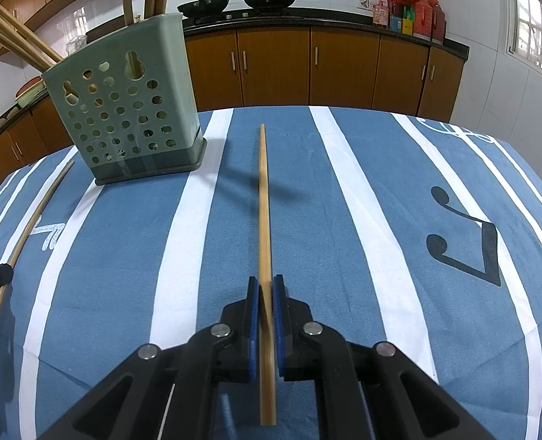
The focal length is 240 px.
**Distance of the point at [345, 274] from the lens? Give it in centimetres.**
The point at [345, 274] sits about 13.4 cm away.

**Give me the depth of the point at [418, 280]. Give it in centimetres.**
Depth: 12.7 cm.

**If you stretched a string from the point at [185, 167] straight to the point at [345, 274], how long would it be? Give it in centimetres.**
The distance is about 16.3 cm.

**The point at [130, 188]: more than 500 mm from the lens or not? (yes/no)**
no

